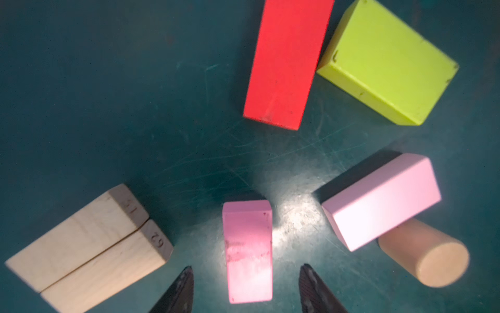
to point at the small pink block seen at (389, 196) how must the gripper move in left right and up down
I need it in cm.
8.4 cm right / 2.9 cm up

Which horizontal and vertical shift centers the end effector on the lime-green block seen at (379, 61) in cm?
6.6 cm right / 9.3 cm up

Relative to the claw's center line in the wrist camera, how far up or down is the red block seen at (294, 23) in cm?
10.7 cm up

How far forward along the approach axis does the lime-green block seen at (379, 61) sit relative to the gripper's fingertips in cm?
3.7 cm

am i left of the red block seen at (294, 23)
yes

How far forward must the end effector still travel before its fingertips draw level with the small pink block seen at (389, 196) in cm?
2.2 cm

What is the depth gap between the gripper fingertips and the red block seen at (294, 23), along the approach direction only in cm?
3.6 cm

